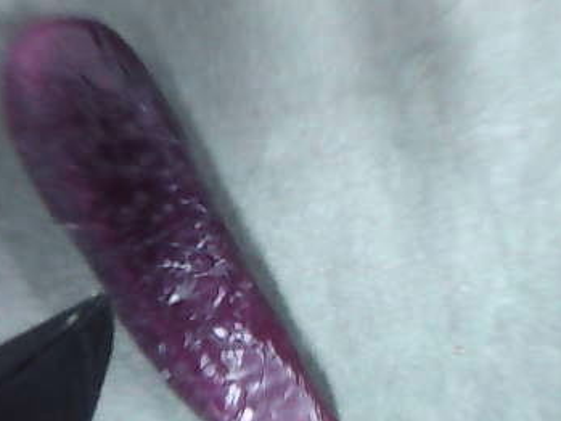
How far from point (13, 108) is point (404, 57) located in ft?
0.400

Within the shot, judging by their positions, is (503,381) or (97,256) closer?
(97,256)

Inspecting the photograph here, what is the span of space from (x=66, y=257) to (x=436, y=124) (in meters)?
0.124

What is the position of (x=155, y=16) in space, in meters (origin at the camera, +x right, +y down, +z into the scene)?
(-0.039, -0.061, 0.231)

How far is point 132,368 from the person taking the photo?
8.92 inches

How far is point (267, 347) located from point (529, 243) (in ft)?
0.336

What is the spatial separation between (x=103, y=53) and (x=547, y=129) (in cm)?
15.1

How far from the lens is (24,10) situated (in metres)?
0.225

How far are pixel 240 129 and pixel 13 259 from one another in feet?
0.248

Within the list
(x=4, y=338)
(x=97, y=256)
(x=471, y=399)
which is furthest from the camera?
(x=471, y=399)

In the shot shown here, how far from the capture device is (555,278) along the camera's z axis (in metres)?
0.248

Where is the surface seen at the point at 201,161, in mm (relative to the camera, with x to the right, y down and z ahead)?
(-24, -15, 231)

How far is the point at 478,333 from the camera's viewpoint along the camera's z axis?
0.243 metres

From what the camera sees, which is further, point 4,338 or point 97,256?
point 4,338

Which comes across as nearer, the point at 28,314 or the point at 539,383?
the point at 28,314

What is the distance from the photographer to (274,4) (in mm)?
237

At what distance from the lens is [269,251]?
0.766ft

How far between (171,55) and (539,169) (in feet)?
0.429

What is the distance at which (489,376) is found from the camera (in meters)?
0.243

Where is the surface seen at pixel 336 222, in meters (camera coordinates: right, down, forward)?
(0.018, 0.004, 0.237)

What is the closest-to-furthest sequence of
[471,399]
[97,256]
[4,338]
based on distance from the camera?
[97,256] → [4,338] → [471,399]

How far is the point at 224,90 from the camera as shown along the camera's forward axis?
23.3 cm

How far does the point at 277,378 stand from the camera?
206 millimetres
